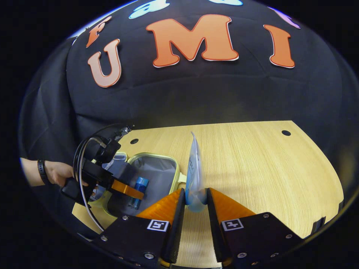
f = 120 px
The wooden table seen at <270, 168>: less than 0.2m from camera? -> No.
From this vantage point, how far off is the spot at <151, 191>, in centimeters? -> 34.7cm.
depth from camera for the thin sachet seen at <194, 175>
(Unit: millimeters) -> 125mm.
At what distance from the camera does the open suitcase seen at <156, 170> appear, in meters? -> 0.436m.
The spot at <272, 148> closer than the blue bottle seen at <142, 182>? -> No.
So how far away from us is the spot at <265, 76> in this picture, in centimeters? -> 39.5cm.
